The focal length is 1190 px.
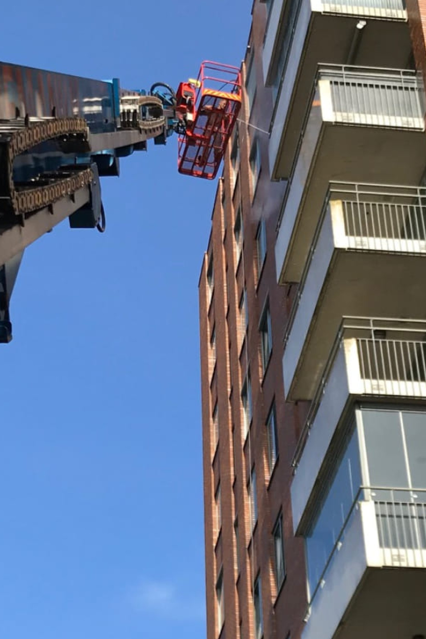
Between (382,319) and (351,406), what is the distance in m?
1.51

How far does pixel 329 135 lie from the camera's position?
802 inches

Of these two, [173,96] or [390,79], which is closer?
[390,79]

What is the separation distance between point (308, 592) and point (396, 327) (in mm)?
4981

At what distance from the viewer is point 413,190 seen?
20.4 metres

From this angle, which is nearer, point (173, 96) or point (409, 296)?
point (409, 296)

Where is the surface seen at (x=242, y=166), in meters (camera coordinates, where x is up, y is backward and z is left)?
(4.67, -36.21, -0.91)

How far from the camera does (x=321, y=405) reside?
60.3 ft

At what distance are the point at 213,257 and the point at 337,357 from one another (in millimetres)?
24397

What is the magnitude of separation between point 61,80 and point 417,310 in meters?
8.25

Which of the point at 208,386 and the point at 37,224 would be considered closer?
the point at 37,224

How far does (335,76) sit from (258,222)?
38.7 ft

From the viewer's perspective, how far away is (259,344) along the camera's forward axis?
3004cm

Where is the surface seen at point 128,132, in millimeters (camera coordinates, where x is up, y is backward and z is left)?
(4628, -29398, 2086)

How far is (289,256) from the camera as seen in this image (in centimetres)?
2307

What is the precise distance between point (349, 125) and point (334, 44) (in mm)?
2974

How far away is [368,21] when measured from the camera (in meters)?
21.7

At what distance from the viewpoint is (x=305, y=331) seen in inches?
806

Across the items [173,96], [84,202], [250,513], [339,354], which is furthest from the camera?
[173,96]

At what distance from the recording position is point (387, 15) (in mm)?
21472

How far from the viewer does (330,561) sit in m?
16.9

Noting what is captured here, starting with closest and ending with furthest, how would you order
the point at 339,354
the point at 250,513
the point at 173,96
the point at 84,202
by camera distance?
the point at 339,354, the point at 84,202, the point at 250,513, the point at 173,96

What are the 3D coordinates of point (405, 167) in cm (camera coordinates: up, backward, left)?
(263, -2056, -332)
